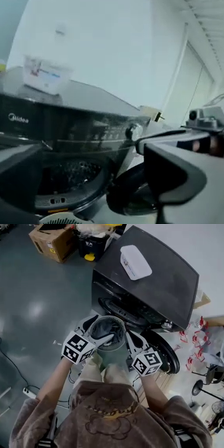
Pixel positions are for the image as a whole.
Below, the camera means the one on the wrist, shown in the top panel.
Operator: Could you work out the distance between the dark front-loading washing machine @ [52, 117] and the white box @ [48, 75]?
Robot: approx. 0.118 m
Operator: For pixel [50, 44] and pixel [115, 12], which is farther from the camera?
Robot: pixel [115, 12]
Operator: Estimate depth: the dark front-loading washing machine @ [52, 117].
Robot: approx. 0.267 m
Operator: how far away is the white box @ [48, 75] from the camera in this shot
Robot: approx. 0.280 m
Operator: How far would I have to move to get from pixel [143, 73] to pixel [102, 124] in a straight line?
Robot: approx. 1.390 m
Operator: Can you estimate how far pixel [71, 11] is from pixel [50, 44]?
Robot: approx. 0.379 m
